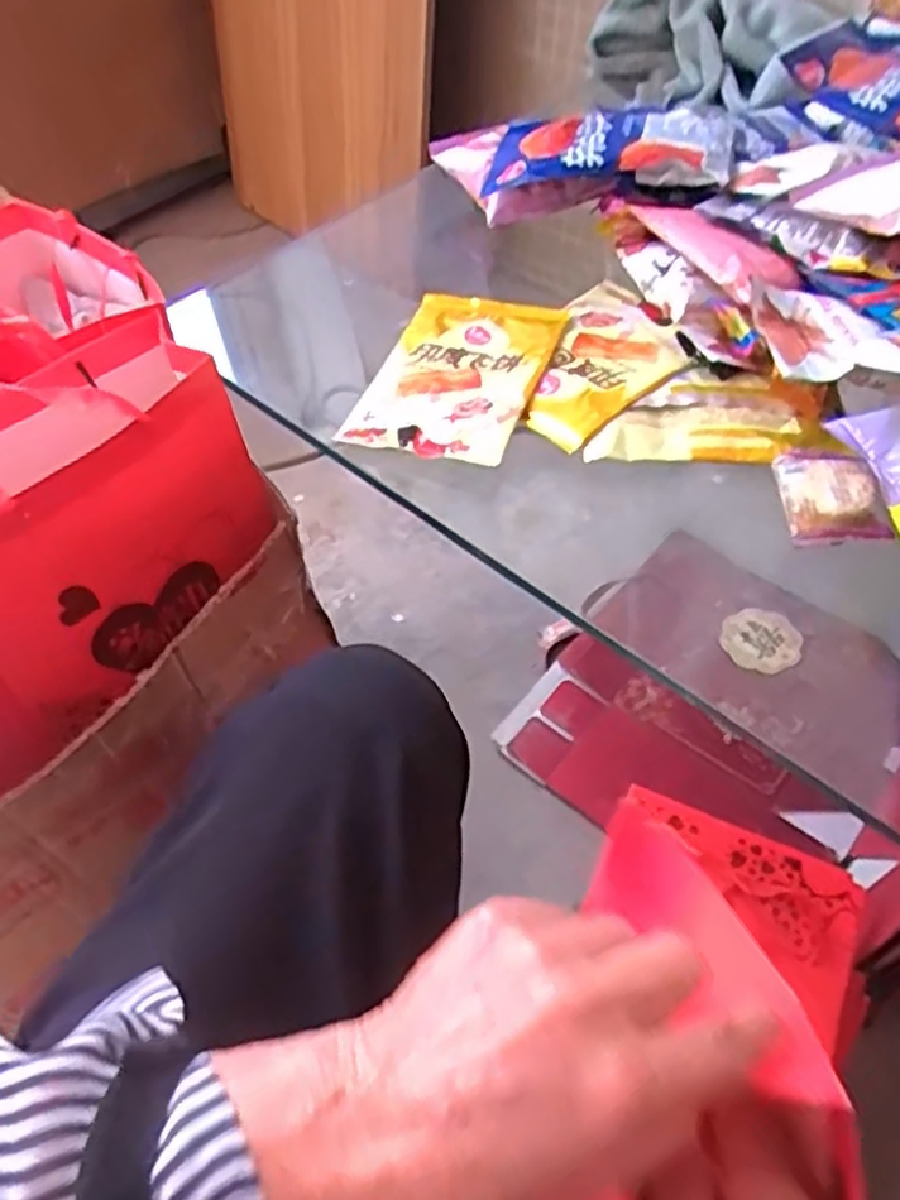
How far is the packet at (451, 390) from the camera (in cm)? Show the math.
Edges: (335, 440), (565, 312)
Real size ~ 16.4 cm
Size in pixels = sqrt((565 - 335)**2 + (440 - 312)**2) = 263 px
Focal length ~ 840 px
Depth = focal length * real size / size in pixels = 840 * 16.4 / 263 = 52.4 cm
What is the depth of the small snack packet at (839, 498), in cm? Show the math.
Edges: (773, 462), (892, 537)
Real size ~ 7.2 cm
Size in pixels = sqrt((892 - 773)**2 + (537 - 462)**2) = 141 px
Depth = focal length * real size / size in pixels = 840 * 7.2 / 141 = 42.9 cm
